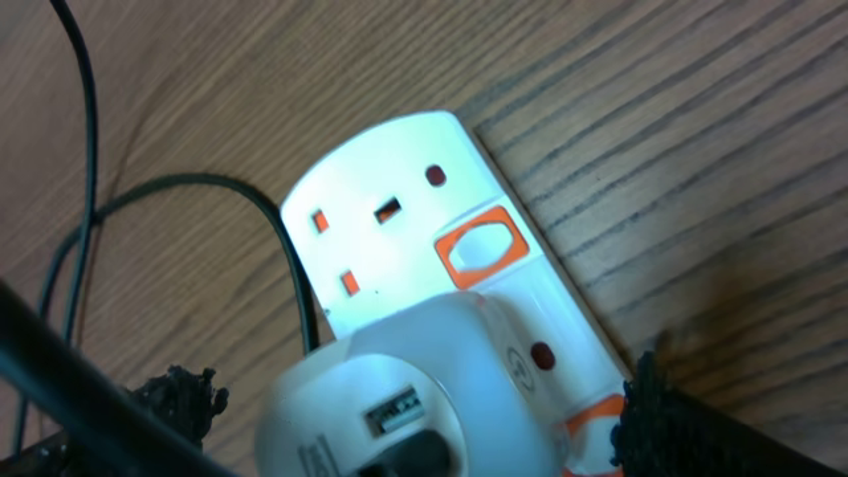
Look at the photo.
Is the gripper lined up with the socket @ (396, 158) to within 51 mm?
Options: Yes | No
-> Yes
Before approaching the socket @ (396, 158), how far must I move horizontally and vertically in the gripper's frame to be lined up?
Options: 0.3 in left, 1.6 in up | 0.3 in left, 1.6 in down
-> 0.3 in left, 1.6 in up
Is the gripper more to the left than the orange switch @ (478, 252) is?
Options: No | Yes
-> Yes
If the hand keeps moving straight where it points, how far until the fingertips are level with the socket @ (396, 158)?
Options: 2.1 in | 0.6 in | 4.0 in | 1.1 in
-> 2.1 in
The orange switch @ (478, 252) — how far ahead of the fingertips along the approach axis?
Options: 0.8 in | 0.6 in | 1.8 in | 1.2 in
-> 1.2 in
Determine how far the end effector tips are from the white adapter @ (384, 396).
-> 0.5 in
